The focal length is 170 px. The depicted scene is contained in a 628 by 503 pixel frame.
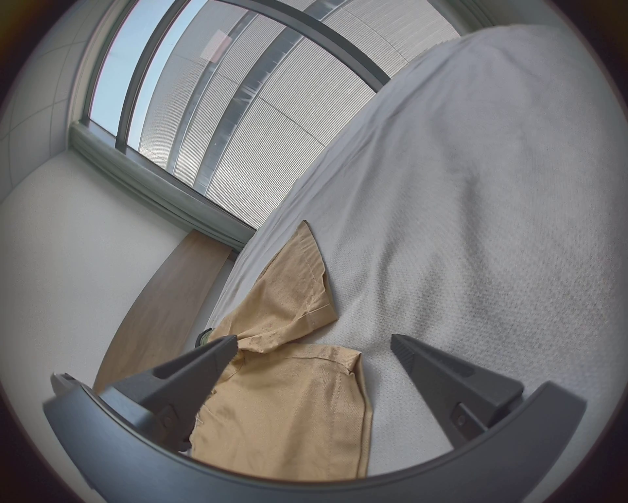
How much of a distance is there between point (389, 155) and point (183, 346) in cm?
122.7

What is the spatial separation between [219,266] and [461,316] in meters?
1.428

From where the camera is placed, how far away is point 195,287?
1.021 metres

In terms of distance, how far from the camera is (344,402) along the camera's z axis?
84mm

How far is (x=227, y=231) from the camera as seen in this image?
1.273 meters

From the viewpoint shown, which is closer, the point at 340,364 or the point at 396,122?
the point at 340,364

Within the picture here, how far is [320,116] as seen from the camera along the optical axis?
0.897m

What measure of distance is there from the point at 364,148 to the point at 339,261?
0.857 ft

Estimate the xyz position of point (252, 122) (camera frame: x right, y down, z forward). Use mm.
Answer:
(-406, -854, 923)

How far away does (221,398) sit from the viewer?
195mm

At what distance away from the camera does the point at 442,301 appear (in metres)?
0.074

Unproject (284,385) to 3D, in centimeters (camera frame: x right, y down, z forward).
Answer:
(-2.6, 12.0, 12.7)

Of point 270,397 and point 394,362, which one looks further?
point 270,397

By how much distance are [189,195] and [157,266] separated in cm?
58.9

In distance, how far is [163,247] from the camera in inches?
41.04

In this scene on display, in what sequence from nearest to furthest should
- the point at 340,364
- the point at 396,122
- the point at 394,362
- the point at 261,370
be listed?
the point at 394,362 < the point at 340,364 < the point at 261,370 < the point at 396,122

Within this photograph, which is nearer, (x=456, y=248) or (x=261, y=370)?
(x=456, y=248)

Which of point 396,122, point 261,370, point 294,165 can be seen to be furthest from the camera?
point 294,165

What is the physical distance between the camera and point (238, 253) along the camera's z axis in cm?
142.7

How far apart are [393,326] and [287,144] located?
121.2 cm

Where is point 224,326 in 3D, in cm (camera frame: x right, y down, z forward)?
(-20.6, 17.3, 34.8)

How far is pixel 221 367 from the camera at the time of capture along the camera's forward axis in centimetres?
7.0

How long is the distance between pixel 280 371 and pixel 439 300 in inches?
5.76
